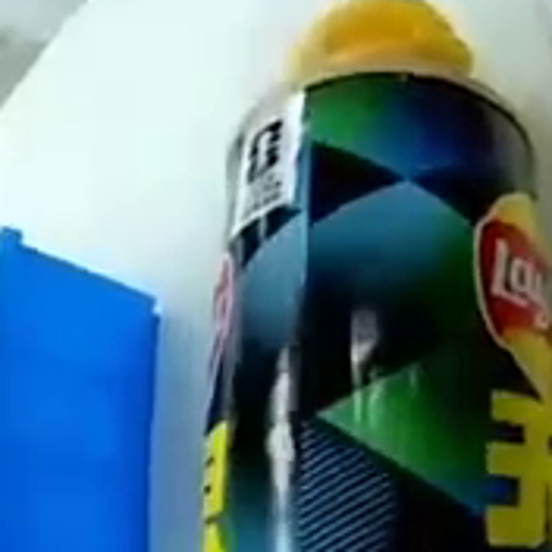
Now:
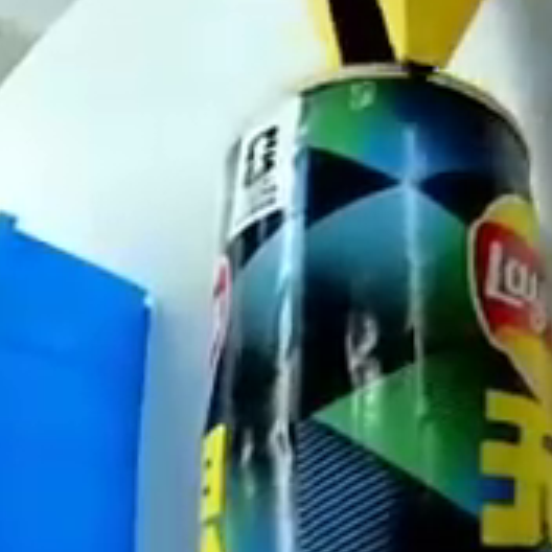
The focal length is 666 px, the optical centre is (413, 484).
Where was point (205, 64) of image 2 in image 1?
[218, 68]
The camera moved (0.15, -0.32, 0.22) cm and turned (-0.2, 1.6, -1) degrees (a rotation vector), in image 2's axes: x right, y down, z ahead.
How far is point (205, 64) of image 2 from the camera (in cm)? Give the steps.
Match in image 1: (218, 68)
Lens distortion: too large to triangulate
Estimated depth: about 26.8 cm
